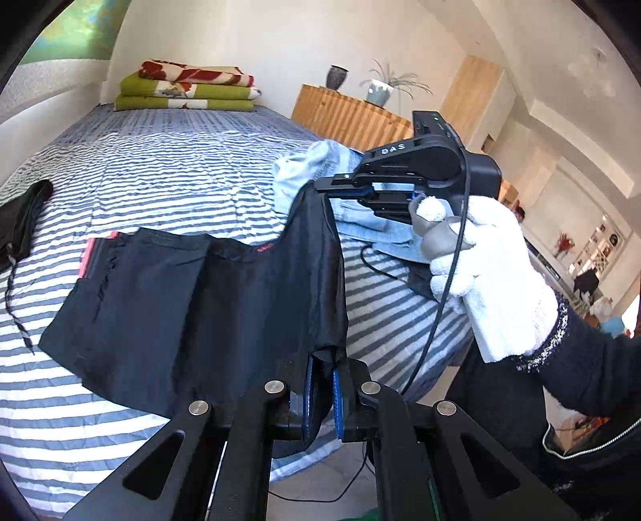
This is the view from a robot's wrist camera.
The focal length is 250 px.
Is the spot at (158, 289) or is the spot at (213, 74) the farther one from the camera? the spot at (213, 74)
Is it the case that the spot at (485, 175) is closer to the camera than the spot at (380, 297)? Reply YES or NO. YES
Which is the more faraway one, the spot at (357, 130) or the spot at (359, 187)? the spot at (357, 130)
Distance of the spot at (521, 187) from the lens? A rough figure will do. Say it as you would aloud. three hundred nineteen centimetres
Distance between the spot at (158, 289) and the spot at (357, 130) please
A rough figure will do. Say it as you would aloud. one hundred fourteen centimetres
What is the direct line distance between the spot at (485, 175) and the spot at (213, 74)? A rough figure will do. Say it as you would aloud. one hundred fifty-three centimetres
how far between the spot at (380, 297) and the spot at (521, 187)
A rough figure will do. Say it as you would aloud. four hundred eighty-two centimetres
